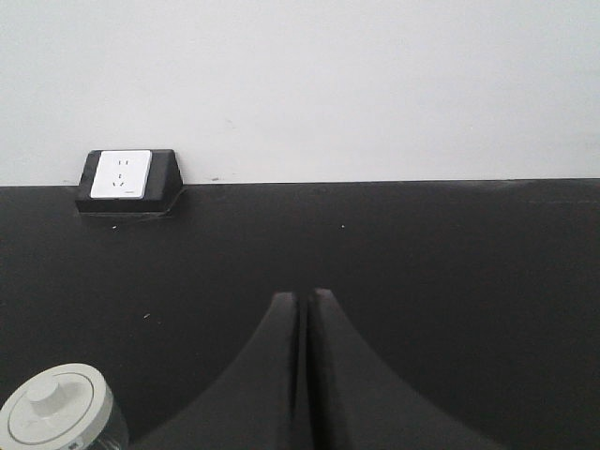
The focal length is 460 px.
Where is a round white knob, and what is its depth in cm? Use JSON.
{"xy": [47, 397], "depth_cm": 34.0}
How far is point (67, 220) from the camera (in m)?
0.73
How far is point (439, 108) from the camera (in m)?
0.68
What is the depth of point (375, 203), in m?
0.70
